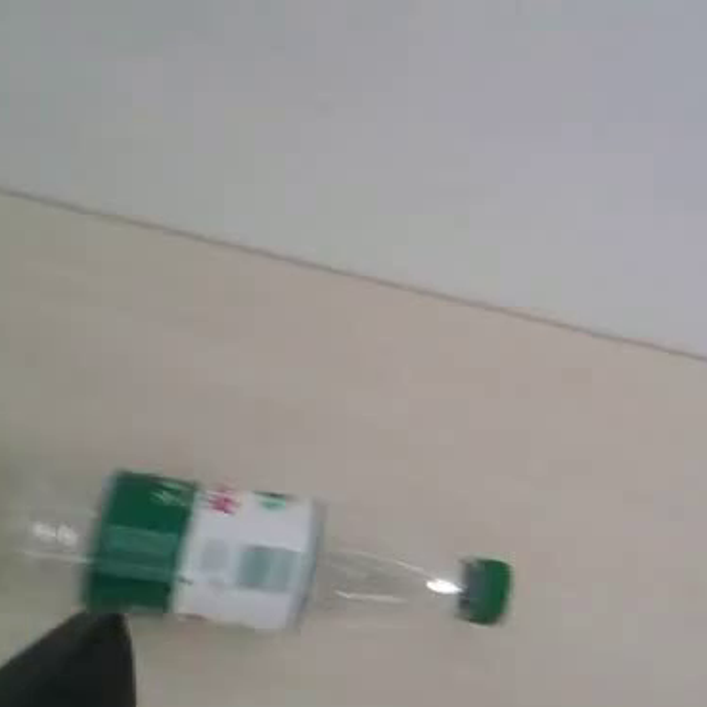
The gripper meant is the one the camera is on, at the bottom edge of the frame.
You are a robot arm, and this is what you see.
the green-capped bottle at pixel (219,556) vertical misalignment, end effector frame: down: 123 millimetres
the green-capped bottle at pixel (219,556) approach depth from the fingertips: 258 millimetres
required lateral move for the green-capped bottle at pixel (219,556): left
